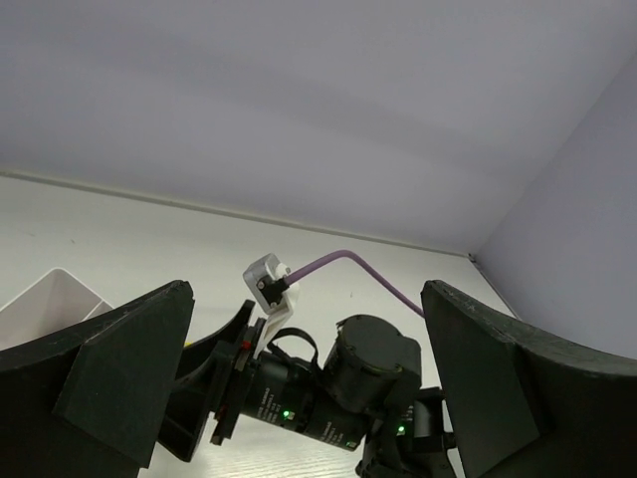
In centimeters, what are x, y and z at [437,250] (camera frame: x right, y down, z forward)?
(31.9, 1.6, 106.8)

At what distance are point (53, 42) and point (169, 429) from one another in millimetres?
564

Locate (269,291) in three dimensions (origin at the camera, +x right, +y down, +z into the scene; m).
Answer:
(-0.041, 0.037, 0.309)

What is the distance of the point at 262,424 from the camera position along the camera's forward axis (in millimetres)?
456

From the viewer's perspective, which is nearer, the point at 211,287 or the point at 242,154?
the point at 211,287

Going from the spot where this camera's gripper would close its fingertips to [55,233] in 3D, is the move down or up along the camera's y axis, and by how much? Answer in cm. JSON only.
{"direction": "up", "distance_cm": 3.2}

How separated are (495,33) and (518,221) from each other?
484 millimetres

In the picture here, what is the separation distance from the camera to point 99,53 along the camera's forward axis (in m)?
0.574

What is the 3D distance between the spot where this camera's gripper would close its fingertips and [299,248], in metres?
0.620

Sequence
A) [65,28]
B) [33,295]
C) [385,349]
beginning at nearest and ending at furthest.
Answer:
1. [385,349]
2. [33,295]
3. [65,28]

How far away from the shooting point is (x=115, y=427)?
0.314 feet

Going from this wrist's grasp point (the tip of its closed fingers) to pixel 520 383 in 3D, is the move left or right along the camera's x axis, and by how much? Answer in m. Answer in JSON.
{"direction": "right", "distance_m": 0.046}

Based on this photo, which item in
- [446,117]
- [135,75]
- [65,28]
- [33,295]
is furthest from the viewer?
[446,117]

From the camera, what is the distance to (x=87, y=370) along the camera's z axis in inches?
3.31

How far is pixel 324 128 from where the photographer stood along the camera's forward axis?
0.748 metres

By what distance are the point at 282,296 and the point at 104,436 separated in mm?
220

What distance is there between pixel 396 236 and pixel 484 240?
0.931ft

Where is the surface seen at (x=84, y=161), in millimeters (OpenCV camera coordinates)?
(-414, -145, 674)

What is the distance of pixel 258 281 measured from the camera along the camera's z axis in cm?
31.1

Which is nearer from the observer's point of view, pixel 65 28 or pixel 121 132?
pixel 65 28

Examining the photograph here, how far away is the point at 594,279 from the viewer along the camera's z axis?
0.826 m

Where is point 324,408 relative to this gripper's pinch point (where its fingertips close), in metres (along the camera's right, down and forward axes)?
(0.009, 0.113, 0.158)

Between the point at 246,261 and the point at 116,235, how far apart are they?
0.206 m

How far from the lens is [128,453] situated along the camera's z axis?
0.103 m

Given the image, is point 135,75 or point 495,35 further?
point 495,35

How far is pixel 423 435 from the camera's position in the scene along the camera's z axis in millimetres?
308

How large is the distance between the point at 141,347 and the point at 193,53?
0.613 m
